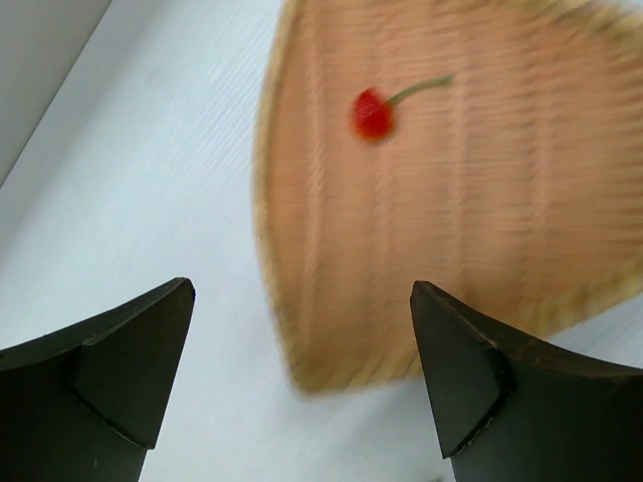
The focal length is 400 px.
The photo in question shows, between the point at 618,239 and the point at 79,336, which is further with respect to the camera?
the point at 618,239

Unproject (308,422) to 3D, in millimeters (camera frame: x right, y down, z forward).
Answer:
(-3, 109, 242)

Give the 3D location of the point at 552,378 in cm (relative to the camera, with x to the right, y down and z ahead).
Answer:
(3.7, 2.1, 6.1)

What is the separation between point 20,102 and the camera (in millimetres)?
291

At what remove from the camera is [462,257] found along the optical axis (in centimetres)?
20.0

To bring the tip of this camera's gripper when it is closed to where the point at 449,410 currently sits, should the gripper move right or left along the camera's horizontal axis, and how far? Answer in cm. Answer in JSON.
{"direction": "right", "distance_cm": 4.2}

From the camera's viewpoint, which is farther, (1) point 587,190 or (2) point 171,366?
(1) point 587,190

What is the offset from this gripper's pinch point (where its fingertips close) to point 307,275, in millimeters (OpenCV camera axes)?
(2, 0, 68)

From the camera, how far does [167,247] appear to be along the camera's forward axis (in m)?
0.271

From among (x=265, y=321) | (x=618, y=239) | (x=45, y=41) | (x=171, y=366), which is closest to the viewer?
(x=171, y=366)

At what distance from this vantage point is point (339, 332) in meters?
0.207

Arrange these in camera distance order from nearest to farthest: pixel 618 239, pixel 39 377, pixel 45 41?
pixel 39 377 → pixel 618 239 → pixel 45 41

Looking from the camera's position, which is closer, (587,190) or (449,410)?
(449,410)

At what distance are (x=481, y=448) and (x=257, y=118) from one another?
0.625 feet

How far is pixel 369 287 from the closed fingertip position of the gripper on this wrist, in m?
0.071

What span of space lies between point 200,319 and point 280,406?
0.077 metres

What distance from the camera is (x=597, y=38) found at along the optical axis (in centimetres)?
16.4

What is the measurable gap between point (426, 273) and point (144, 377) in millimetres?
144

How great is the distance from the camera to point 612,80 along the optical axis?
0.538 feet

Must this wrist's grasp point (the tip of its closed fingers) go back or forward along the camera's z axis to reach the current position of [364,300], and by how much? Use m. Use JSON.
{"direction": "forward", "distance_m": 0.060}

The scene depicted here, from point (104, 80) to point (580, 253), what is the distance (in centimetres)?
31.5

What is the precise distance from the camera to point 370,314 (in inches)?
8.16

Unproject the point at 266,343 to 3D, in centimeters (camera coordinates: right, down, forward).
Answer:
(-3.0, 6.3, 24.9)

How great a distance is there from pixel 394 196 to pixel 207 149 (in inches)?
4.99

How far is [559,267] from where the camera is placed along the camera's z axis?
17.5 cm

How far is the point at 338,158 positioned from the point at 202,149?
0.096 meters

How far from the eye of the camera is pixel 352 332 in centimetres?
20.6
